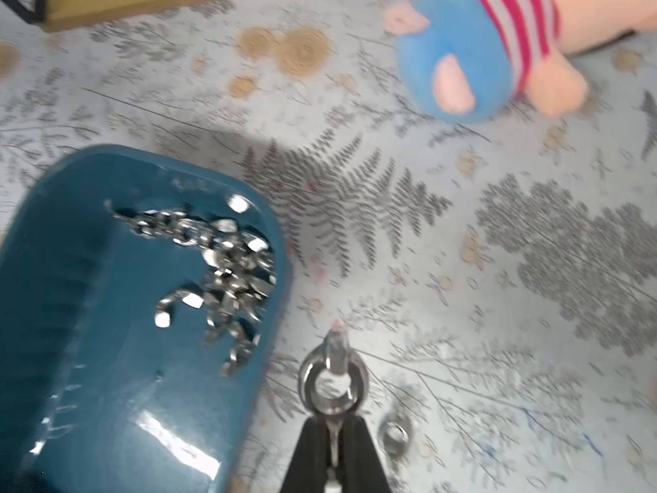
**Question:** Is pixel (331, 353) set back farther from the camera than pixel (367, 128)?
**Answer:** No.

**Question:** Along the viewing direction, how far away is the storage box at pixel (93, 411)? Give it in millimetres.
**Answer:** 230

**Question:** Give an estimate of the distance between the storage box at pixel (93, 411) and pixel (32, 370). Give it in millimetres.
**Answer:** 44

